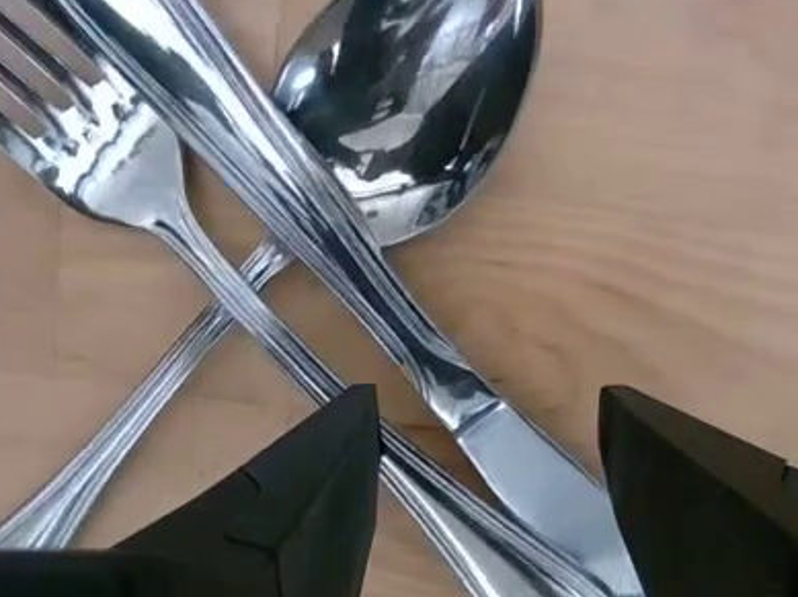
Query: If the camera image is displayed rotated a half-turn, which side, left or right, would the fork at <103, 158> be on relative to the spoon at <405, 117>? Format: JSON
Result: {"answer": "right"}
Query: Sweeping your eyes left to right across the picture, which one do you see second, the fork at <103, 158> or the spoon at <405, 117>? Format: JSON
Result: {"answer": "the spoon"}
